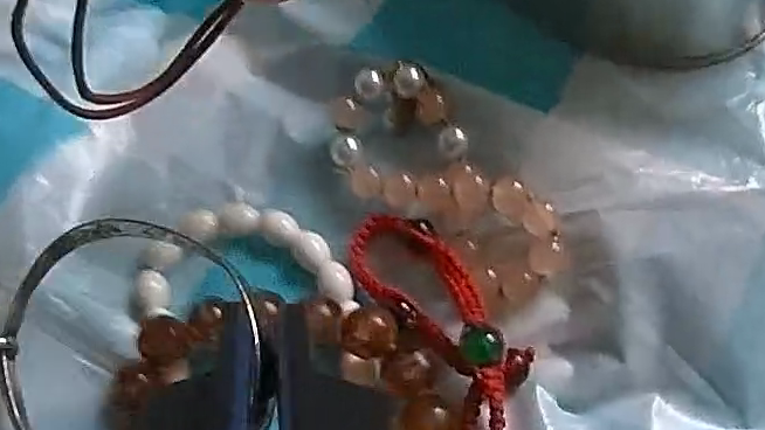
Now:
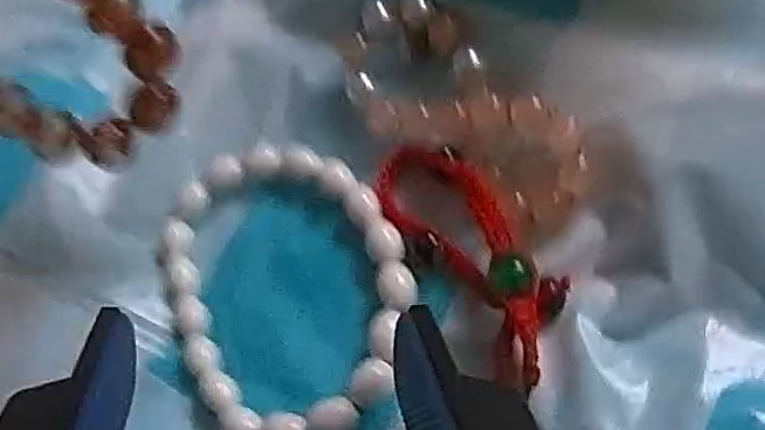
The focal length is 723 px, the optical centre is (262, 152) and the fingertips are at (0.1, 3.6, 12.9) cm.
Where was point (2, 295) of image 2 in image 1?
out of view
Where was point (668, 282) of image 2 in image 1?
[623, 362]
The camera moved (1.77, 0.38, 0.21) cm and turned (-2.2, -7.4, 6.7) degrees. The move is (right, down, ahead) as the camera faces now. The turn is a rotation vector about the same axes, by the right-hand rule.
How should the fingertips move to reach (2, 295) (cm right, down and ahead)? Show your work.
Match in image 1: out of view, so can't triangulate
Depth by eye ~ 17.1 cm
Right of the camera ~ -6.5 cm
Down from the camera ~ 3.6 cm
Offset = (right, down, depth) - fingertips = (-6.5, 3.6, 17.1) - (0.1, 3.6, 12.9) = (-6.6, 0.0, 4.2) cm
Is that point where the fingertips would close? no
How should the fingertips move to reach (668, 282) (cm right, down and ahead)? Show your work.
Match in image 1: (623, 362)
Lens distortion: significant, but it mostly cancels in the depth
Without the rotation = (623, 362) rotated by (2.2, 7.4, -6.7) degrees = (767, 296)
Shift in x = 767 - 668 = 99 px
Pixels from centre = 767 - 262 = 505 px
Depth = (focal length * move right - pixels from centre * move ahead) / shift = (723 * 1.77 - 505 * 0.21) / 99 = (1279.71 - 106.05) / 99 = 1173.66 / 99 = 11.9 cm
Right of the camera ~ 7.7 cm
Down from the camera ~ 2.4 cm
Offset = (right, down, depth) - fingertips = (7.7, 2.4, 11.9) - (0.1, 3.6, 12.9) = (7.6, -1.2, -1.0) cm
Is that point where the fingertips would close? no
